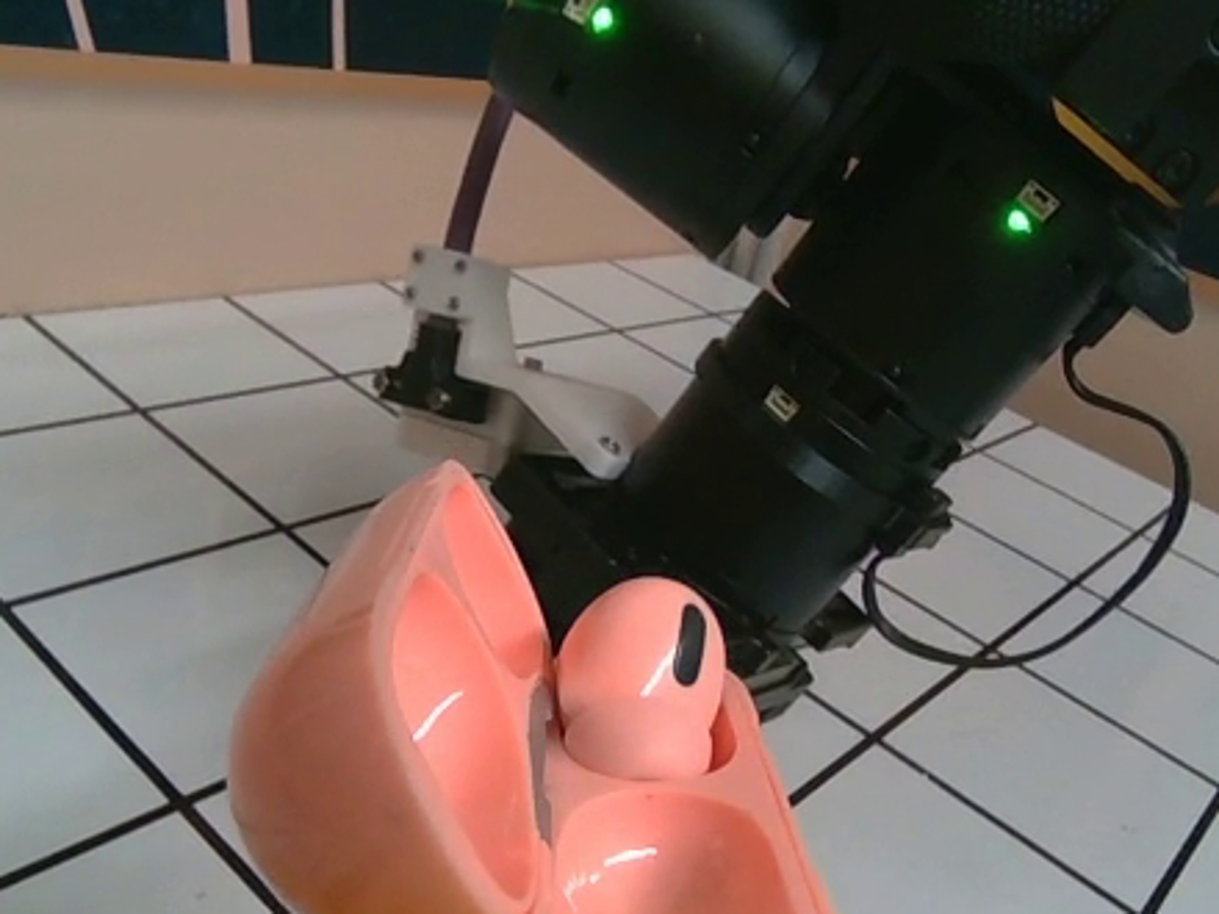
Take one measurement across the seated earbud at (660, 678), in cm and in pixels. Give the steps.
Physical size ~ 1.5 cm
Opposite edges: (558, 678), (724, 678)
Size in the image = 724 - 558 = 166 px
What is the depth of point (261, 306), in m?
0.560
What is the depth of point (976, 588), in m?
0.489
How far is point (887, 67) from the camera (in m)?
0.196
